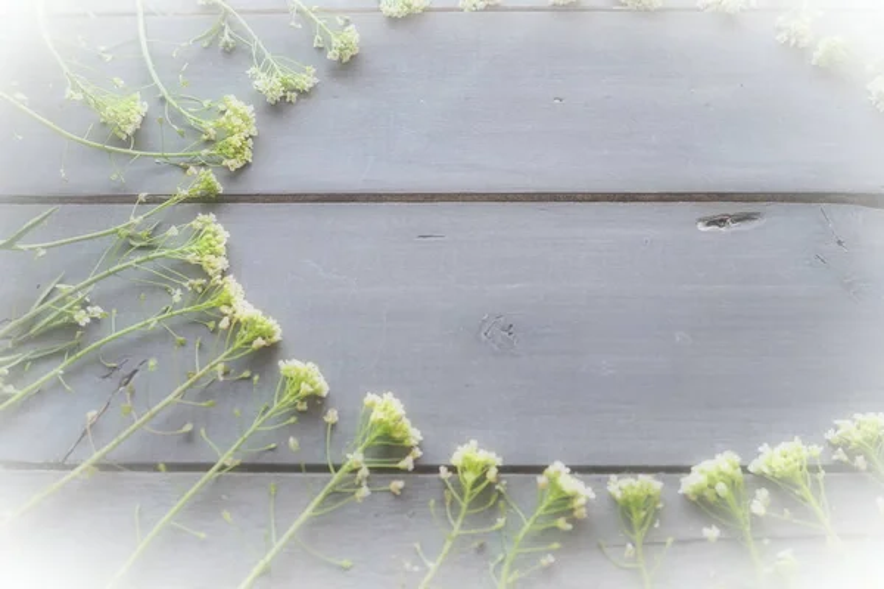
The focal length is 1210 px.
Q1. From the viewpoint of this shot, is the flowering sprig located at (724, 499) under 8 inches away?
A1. No.

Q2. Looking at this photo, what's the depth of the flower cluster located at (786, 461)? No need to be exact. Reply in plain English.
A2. From the look of it, the flower cluster located at (786, 461) is 13 inches from the camera.

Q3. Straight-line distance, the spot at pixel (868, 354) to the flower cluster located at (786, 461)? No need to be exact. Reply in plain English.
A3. The Euclidean distance from the spot at pixel (868, 354) to the flower cluster located at (786, 461) measures 2 inches.

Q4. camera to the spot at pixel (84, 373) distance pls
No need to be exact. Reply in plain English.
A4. In this image, the depth of the spot at pixel (84, 373) is roughly 14 inches.

